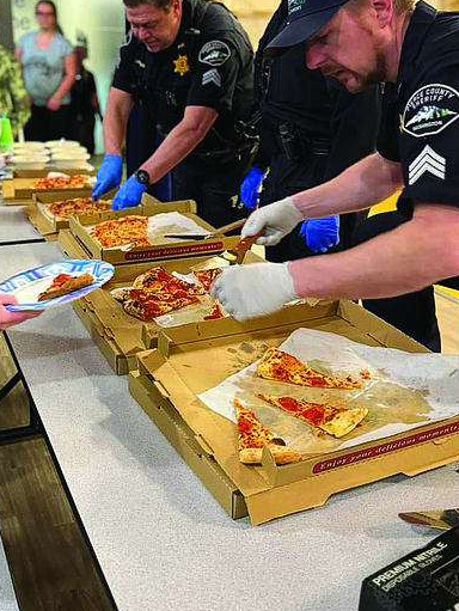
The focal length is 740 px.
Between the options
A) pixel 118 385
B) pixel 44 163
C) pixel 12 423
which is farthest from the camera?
pixel 44 163

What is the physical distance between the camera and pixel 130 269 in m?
1.86

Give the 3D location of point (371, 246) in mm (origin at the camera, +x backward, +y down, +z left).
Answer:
(-1199, -96, -225)

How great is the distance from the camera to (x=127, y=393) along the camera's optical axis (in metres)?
1.41

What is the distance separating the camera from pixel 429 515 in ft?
3.53

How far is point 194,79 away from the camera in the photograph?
8.63 ft

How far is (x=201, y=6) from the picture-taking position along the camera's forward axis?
2731mm

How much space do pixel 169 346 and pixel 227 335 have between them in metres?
0.16

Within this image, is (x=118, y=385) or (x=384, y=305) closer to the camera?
(x=118, y=385)

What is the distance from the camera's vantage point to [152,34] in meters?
2.59

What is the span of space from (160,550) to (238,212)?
2.17 m

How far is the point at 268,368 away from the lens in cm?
135

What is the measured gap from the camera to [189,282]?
1.80 m

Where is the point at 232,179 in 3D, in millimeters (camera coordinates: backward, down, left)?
(-2997, -516, -12)

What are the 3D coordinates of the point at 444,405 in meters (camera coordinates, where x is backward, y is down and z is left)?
(-1.24, 0.16, -0.34)

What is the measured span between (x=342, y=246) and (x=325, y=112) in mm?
431

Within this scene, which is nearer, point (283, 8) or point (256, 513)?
point (256, 513)

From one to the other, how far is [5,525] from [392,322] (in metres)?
1.32

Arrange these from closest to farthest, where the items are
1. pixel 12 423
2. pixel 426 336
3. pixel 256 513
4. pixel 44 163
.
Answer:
pixel 256 513, pixel 426 336, pixel 12 423, pixel 44 163

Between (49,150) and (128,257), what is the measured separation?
1.83m

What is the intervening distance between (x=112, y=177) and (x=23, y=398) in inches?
38.2

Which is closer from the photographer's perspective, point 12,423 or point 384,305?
point 384,305

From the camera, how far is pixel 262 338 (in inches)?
59.4
